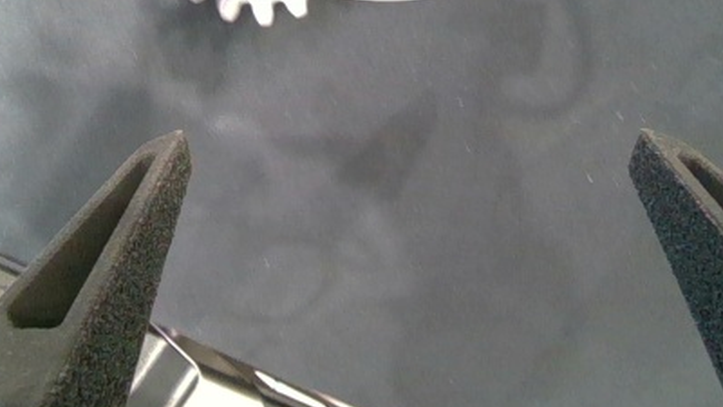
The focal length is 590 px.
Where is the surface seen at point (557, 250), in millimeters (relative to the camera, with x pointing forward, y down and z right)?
(270, 21, 89)

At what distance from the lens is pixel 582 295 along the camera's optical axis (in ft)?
0.95

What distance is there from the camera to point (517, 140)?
23.0 cm

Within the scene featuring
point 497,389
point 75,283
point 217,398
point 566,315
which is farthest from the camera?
point 217,398

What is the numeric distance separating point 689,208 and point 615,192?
156 mm

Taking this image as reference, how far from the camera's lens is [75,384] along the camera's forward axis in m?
0.07

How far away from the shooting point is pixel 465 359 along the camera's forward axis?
1.045 feet

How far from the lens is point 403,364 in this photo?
0.32 m

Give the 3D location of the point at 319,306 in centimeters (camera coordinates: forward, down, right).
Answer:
(28.7, 5.0, -2.1)

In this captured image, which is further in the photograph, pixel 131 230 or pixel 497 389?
pixel 497 389

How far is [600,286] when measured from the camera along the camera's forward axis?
28.6 cm

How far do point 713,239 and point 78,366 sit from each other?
0.316ft

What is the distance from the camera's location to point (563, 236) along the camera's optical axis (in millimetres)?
264

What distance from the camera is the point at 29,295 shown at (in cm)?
8.2

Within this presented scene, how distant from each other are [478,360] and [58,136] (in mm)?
231

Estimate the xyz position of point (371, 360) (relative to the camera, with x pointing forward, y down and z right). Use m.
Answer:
(0.316, 0.083, 0.005)

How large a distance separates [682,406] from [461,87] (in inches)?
10.43

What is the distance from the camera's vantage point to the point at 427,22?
0.653 feet

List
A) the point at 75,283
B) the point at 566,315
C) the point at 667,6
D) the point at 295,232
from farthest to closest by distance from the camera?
the point at 566,315, the point at 295,232, the point at 667,6, the point at 75,283

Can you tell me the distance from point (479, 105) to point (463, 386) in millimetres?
180

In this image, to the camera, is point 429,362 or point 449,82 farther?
point 429,362

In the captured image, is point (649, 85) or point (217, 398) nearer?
point (649, 85)

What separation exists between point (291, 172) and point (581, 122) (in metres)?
0.12
